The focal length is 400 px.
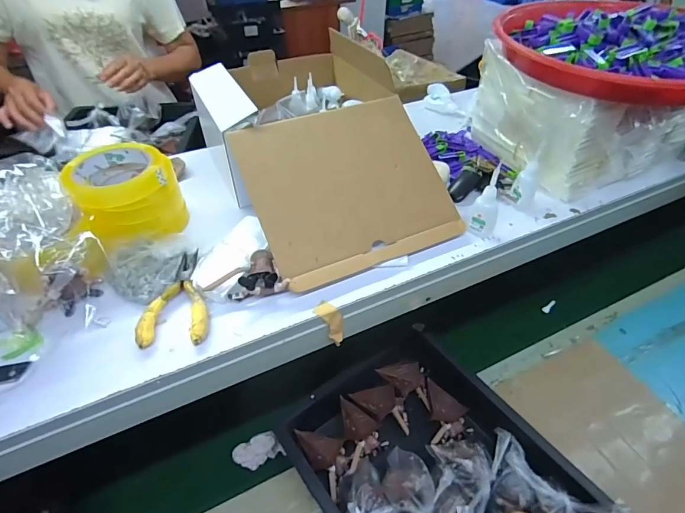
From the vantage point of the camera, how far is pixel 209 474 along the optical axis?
644mm

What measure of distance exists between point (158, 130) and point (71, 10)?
0.306 m

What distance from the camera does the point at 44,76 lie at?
1.015m

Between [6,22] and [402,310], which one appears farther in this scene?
[6,22]

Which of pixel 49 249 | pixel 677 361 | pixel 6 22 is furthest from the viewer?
pixel 6 22

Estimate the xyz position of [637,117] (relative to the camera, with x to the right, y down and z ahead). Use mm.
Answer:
(354, -166, 476)

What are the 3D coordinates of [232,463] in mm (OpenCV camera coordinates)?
(-181, 340, 649)

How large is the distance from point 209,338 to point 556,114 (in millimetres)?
475

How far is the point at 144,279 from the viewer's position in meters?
0.425

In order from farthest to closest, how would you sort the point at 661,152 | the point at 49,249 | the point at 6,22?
the point at 6,22 > the point at 661,152 > the point at 49,249

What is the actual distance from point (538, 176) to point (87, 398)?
59.2 centimetres

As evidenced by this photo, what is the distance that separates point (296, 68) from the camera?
0.666 m

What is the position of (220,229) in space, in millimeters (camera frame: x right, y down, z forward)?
(-155, -35, 504)

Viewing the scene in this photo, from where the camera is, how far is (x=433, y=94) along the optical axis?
2.525ft

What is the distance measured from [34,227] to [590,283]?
1.050 m

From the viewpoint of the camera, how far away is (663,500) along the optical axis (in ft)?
2.042

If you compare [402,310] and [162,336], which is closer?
[162,336]

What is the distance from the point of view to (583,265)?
3.121 ft

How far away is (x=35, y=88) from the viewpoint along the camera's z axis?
80.6 cm

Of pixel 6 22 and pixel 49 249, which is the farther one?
pixel 6 22

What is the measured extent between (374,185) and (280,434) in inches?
15.82

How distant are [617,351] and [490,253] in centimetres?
51.9

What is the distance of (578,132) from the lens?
0.479m
